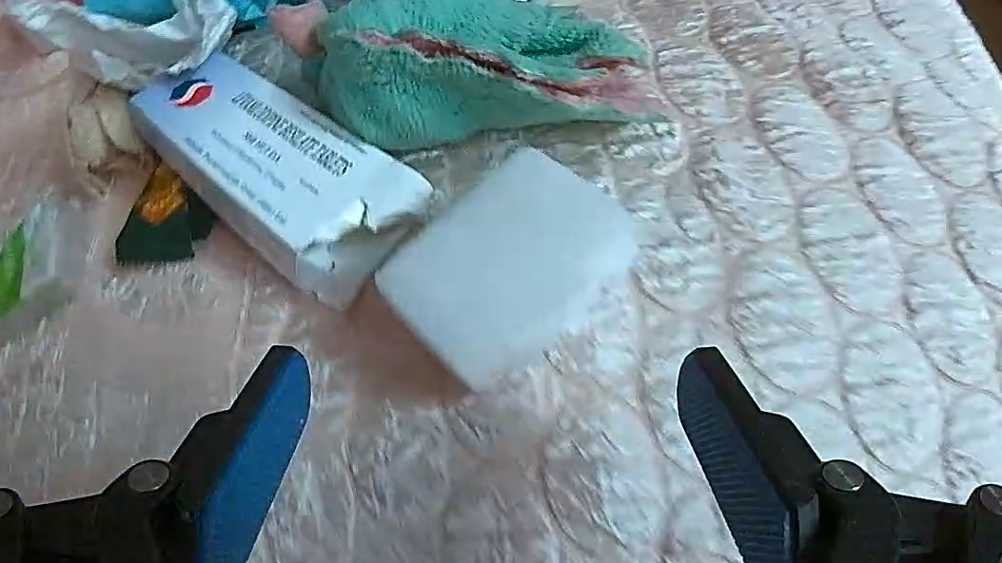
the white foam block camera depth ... 5.6 inches
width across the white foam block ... 2.3 inches
